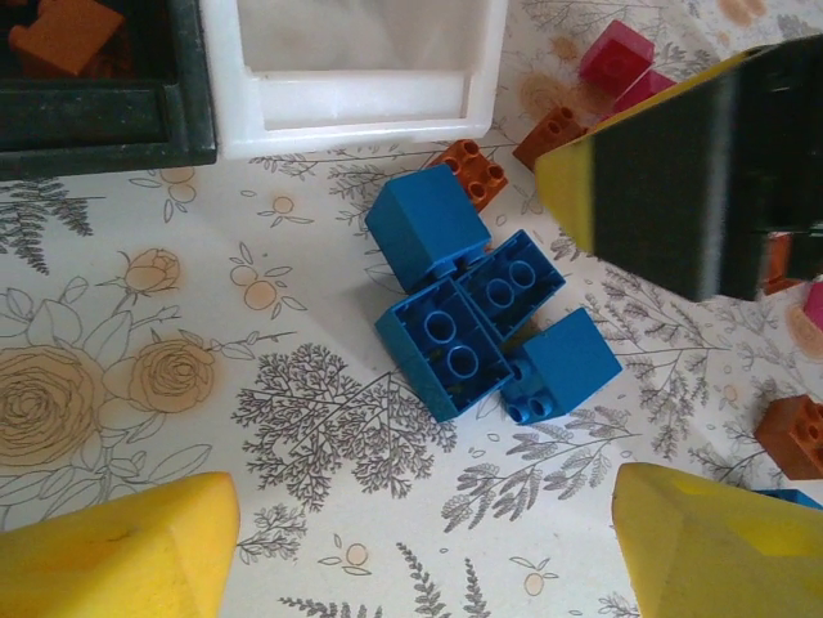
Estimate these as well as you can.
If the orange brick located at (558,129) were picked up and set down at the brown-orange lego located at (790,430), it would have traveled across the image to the right.
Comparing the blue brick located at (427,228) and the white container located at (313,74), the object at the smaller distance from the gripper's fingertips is the blue brick.
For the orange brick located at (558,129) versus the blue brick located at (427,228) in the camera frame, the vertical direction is up.
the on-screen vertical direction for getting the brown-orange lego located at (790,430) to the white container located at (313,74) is up
